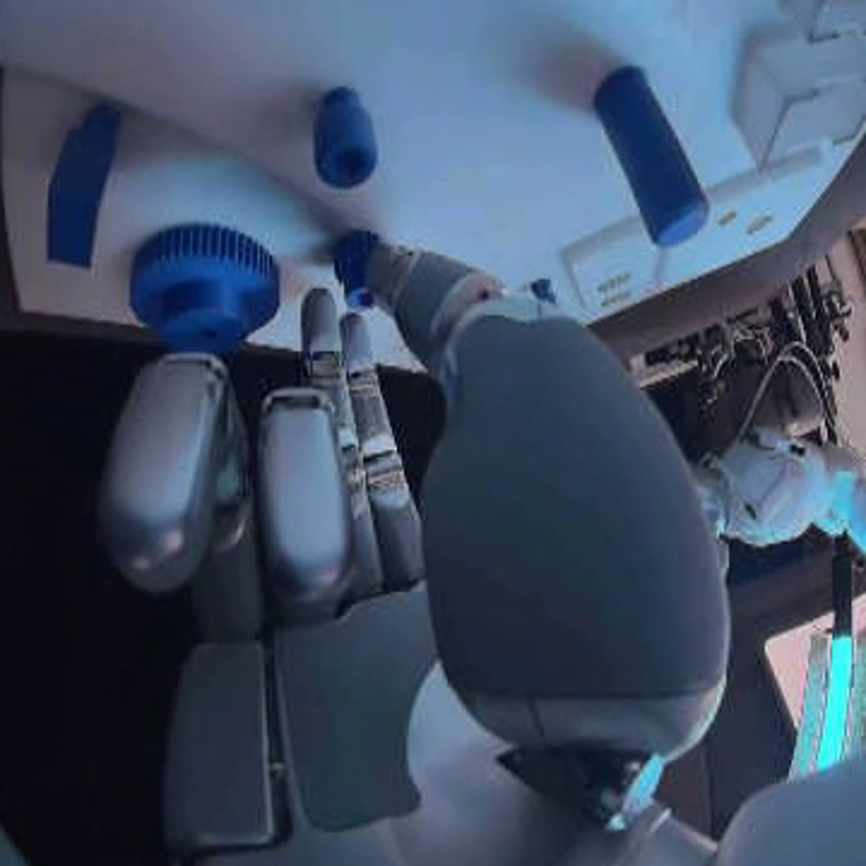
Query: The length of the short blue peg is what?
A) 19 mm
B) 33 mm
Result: A
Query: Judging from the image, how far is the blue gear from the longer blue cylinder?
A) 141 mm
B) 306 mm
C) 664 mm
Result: A
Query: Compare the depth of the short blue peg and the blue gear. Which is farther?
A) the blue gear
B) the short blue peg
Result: A
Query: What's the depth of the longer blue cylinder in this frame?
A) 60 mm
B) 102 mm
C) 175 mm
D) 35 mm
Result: A
